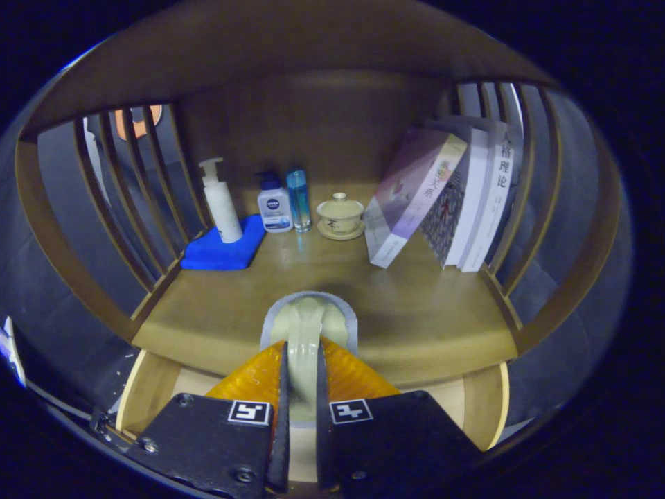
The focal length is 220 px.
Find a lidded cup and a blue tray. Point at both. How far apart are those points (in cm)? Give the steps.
Lidded cup: pixel (341, 215), depth ≈ 35.9 cm
Blue tray: pixel (219, 255), depth ≈ 36.3 cm
Gap across the image ≈ 21.9 cm
Depth gap = 36.3 - 35.9 = 0.4 cm
Total distance = √(gap across the image² + depth gap²) = √(21.9² + 0.4²) = 21.9 cm
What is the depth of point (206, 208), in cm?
46.8
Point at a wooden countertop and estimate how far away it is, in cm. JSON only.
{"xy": [427, 312], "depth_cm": 24.2}
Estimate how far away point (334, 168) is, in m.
0.382
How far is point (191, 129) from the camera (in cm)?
33.5
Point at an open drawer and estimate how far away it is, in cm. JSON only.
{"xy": [153, 388], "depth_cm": 21.8}
